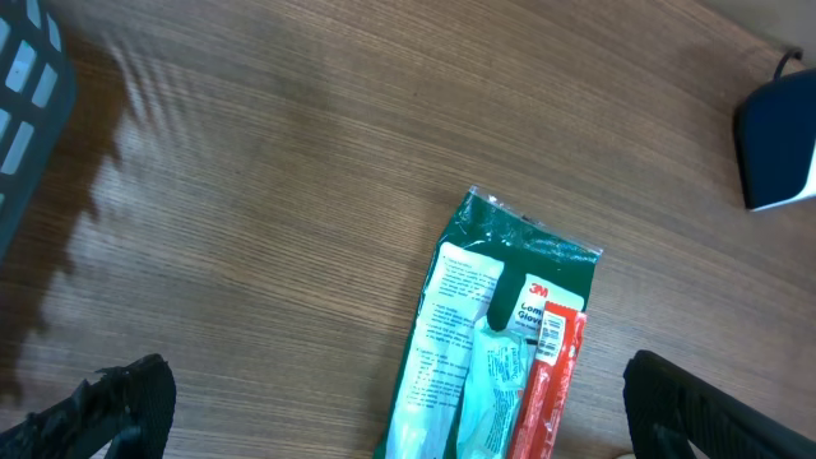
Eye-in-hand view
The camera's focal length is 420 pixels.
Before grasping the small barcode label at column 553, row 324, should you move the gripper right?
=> Yes
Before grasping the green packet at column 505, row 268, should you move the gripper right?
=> Yes
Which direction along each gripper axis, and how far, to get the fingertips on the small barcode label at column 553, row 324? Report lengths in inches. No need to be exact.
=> 4 right, 4 down and 6 forward
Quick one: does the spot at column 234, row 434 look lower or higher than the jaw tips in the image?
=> Lower
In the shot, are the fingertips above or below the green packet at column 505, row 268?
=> Below
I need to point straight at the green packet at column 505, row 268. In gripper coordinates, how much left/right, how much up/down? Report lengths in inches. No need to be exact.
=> 3 right and 4 down
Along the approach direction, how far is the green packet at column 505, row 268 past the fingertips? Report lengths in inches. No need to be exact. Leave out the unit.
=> 8
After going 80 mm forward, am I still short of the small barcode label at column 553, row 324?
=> Yes
